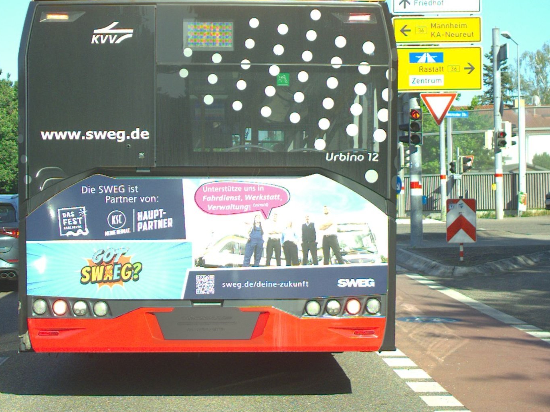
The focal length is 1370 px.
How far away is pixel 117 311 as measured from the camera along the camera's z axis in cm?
908

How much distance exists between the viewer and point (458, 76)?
30.8 meters

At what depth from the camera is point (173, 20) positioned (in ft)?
29.6

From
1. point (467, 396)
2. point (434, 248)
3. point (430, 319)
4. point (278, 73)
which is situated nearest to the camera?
point (278, 73)

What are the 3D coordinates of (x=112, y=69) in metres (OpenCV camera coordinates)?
(-1.07, -0.90, 9.02)

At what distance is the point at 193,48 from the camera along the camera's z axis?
8.97 meters

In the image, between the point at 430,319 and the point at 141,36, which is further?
the point at 430,319

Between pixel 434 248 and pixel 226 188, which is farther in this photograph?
pixel 434 248

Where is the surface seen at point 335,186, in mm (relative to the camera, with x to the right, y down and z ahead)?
(403, -127, 9107)

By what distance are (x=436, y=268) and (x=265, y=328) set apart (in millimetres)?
15210

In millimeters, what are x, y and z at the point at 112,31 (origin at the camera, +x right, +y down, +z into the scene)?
(-1069, -1146, 9031)

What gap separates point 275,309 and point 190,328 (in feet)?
1.90

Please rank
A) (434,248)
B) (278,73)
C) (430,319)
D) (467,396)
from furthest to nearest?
1. (434,248)
2. (430,319)
3. (467,396)
4. (278,73)

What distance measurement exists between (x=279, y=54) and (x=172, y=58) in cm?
70

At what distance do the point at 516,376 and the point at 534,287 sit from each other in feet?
31.6

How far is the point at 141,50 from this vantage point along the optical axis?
354 inches

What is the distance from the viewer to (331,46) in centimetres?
909

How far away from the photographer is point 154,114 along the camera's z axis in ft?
29.6

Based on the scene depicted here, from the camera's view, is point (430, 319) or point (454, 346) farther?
point (430, 319)

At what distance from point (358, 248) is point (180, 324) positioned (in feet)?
4.23

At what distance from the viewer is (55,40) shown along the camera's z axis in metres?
9.01

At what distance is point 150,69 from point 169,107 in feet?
0.91

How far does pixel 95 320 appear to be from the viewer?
9.09 m
